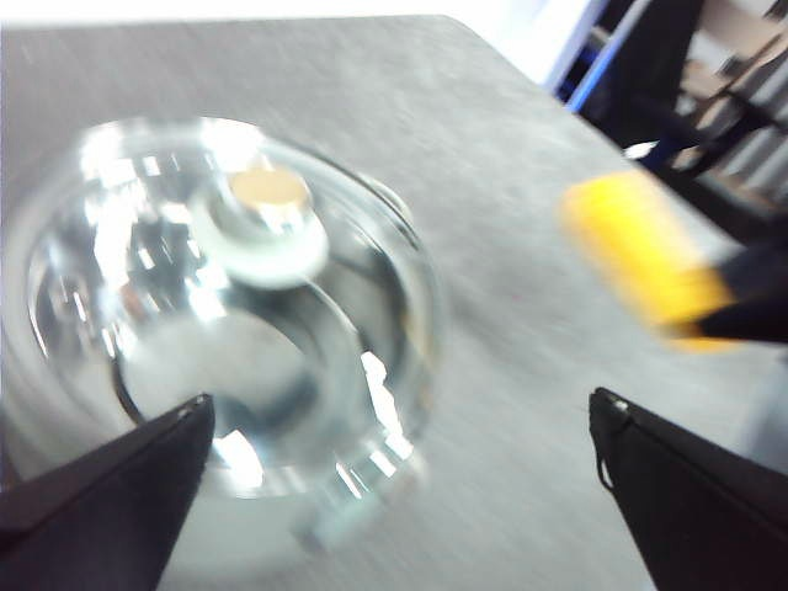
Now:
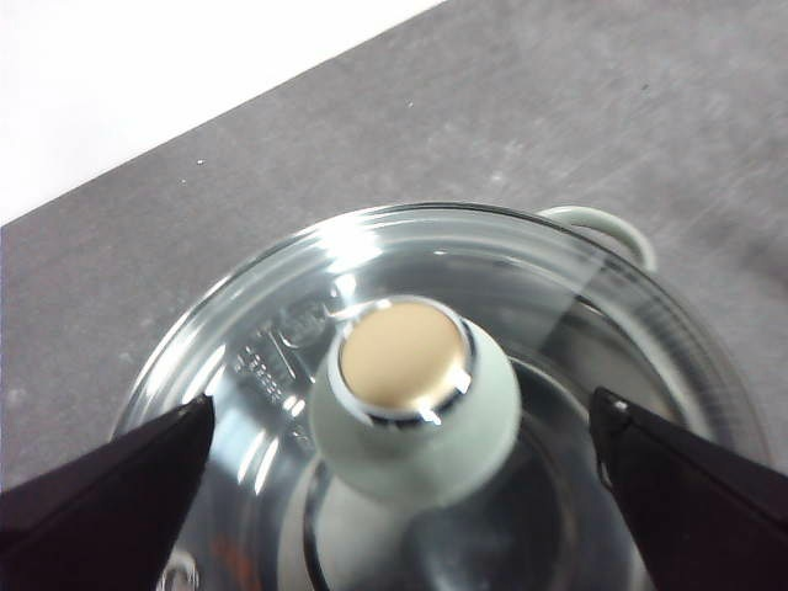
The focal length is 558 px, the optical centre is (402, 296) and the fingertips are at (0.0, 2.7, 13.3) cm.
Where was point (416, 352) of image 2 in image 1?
[275, 191]
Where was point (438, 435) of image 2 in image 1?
[273, 241]
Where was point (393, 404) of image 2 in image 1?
[257, 210]
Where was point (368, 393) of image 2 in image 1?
[244, 199]
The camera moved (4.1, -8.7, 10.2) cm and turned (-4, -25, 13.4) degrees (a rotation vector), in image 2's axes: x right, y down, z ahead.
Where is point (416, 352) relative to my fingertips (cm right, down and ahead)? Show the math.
In image 1: (275, 191)
Lens distortion: small
Without the rotation = (275, 191) rotated by (4, 25, -13.4) degrees = (494, 155)
Parallax in y = 155 - 352 = -197 px
Pixels from centre = 155 - 296 = -141 px
Depth = (focal length · move down - pixels from centre · move ahead) / parallax = (558 · (-8.7) - (-141) · 10.2) / (-197) = (-4854.6 - (-1438.2)) / (-197) = -3416.4 / (-197) = 17.3 cm
Right of the camera = (x - centre x) · depth / focal length = (416 - 402) · 17.3 / 558 = 0.4 cm
Down from the camera = (y - centre y) · depth / focal length = (352 - 296) · 17.3 / 558 = 1.7 cm
Offset = (right, down, depth) - fingertips = (0.4, 1.7, 17.3) - (0.0, 2.7, 13.3) = (0.4, -1.0, 4.0) cm
If I closed now, would that point be between the fingertips? no
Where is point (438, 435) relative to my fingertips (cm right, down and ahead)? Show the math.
In image 1: (273, 241)
Lens distortion: small
Without the rotation = (273, 241) rotated by (4, 25, -13.4) degrees = (504, 204)
Parallax in y = 204 - 435 = -231 px
Pixels from centre = 204 - 296 = -92 px
Depth = (focal length · move down - pixels from centre · move ahead) / parallax = (558 · (-8.7) - (-92) · 10.2) / (-231) = (-4854.6 - (-938.4)) / (-231) = -3916.2 / (-231) = 17.0 cm
Right of the camera = (x - centre x) · depth / focal length = (438 - 402) · 17.0 / 558 = 1.1 cm
Down from the camera = (y - centre y) · depth / focal length = (435 - 296) · 17.0 / 558 = 4.2 cm
Offset = (right, down, depth) - fingertips = (1.1, 4.2, 17.0) - (0.0, 2.7, 13.3) = (1.1, 1.5, 3.7) cm
If I closed now, would that point be between the fingertips? no
